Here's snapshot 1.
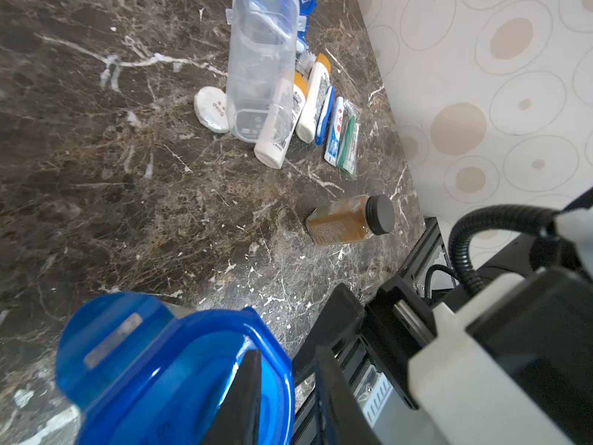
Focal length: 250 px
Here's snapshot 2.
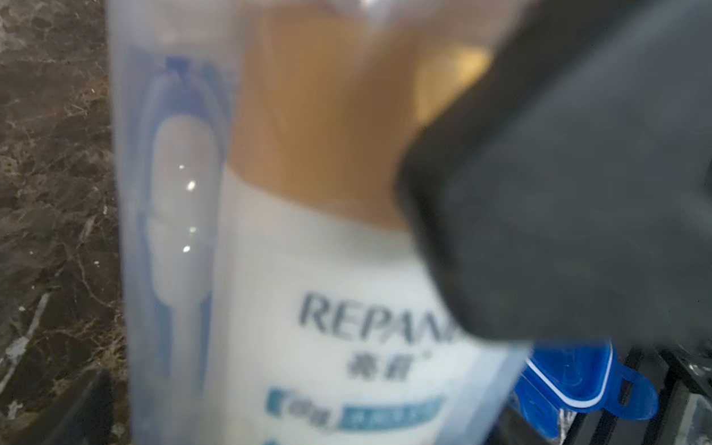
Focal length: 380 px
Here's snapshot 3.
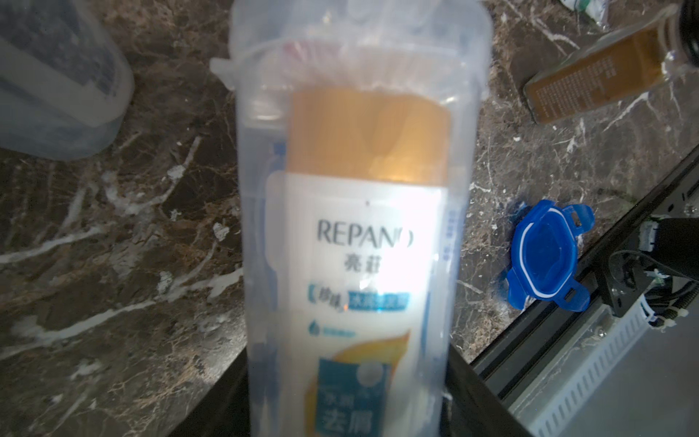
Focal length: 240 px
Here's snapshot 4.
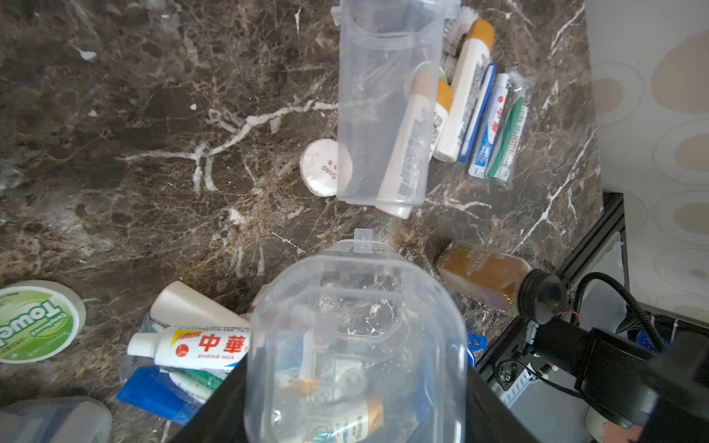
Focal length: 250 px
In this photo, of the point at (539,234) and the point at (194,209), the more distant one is the point at (539,234).
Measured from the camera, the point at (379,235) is 0.255 metres away.
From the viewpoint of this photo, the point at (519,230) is 0.357 metres away.
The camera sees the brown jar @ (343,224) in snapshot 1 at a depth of 0.301 metres.
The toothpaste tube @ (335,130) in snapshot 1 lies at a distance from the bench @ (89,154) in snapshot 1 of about 0.317 metres.
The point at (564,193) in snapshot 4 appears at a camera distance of 0.394 metres.
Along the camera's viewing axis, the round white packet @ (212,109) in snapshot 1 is 0.259 metres out.
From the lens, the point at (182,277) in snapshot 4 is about 0.187 metres away.
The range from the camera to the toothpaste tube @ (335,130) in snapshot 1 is 0.397 metres.
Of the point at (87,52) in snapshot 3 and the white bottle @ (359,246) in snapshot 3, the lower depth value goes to the white bottle @ (359,246) in snapshot 3.
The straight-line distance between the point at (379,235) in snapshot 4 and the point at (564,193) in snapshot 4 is 0.344 metres.
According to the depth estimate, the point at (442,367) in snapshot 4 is 0.070 metres from the camera.
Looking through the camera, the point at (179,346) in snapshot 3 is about 0.143 metres away.
